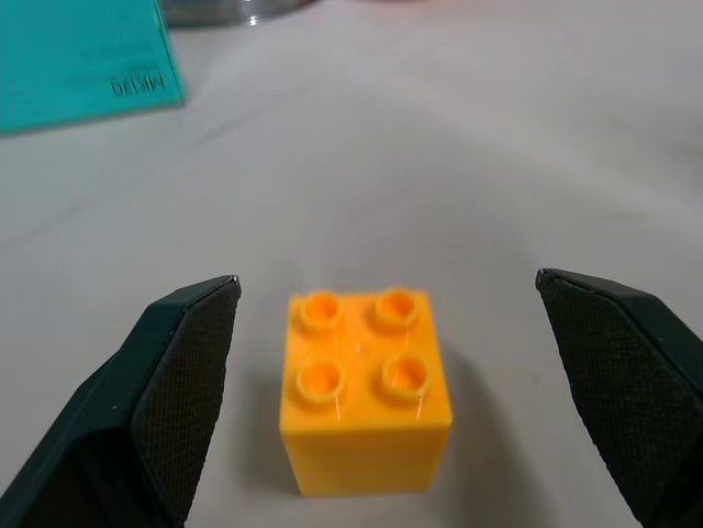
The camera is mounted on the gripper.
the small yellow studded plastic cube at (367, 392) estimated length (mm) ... 46
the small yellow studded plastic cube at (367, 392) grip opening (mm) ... 32
